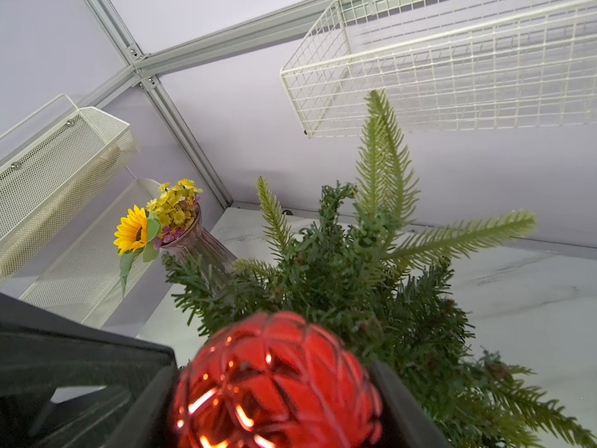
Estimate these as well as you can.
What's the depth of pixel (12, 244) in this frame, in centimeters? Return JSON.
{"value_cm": 40.3}
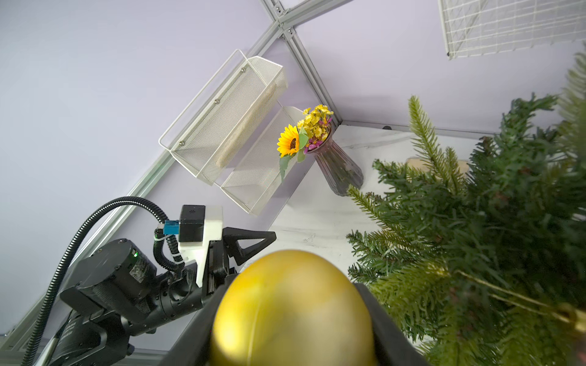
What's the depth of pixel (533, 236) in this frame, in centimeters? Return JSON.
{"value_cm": 10.6}
